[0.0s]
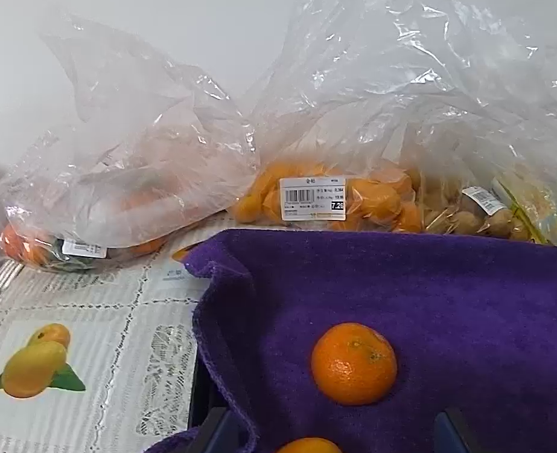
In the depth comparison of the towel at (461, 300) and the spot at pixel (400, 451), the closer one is the spot at pixel (400, 451).
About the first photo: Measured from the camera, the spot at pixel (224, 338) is 18.3 centimetres away.
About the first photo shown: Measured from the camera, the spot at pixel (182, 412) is 17.2 centimetres away.
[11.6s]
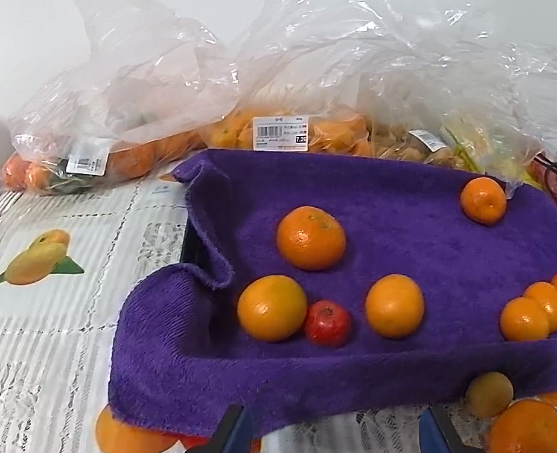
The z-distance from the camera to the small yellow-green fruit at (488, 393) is 13.8 centimetres.
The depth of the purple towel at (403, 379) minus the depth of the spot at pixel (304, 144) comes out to -21.9 centimetres.
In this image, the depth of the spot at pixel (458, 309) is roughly 21.5 centimetres.
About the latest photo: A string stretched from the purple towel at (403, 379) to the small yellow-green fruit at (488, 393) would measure 4.4 centimetres.
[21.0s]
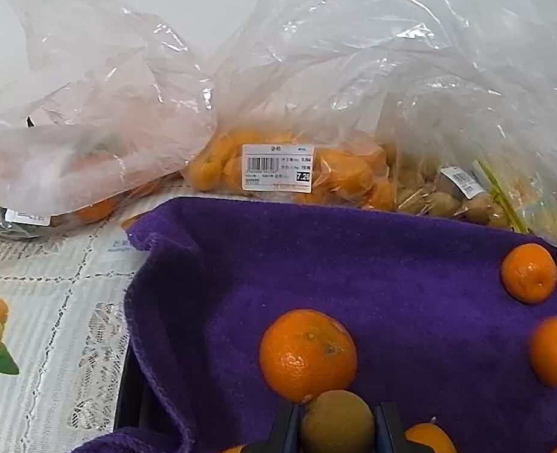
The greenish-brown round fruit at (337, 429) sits 9.5 centimetres from the camera.
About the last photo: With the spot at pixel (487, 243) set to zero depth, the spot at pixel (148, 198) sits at 5.0 centimetres.
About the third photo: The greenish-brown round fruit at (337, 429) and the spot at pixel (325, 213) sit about 14.8 centimetres from each other.
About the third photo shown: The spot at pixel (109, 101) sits 18.1 centimetres from the camera.
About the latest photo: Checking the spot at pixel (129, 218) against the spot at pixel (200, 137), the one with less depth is the spot at pixel (200, 137).
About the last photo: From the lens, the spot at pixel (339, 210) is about 22.8 centimetres away.
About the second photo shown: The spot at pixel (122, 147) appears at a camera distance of 30.2 centimetres.
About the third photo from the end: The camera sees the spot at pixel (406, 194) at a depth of 30.7 centimetres.
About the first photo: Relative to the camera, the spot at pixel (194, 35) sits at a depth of 34.0 centimetres.
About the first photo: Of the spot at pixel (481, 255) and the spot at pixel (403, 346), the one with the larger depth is the spot at pixel (481, 255).
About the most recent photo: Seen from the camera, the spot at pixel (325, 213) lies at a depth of 22.6 centimetres.
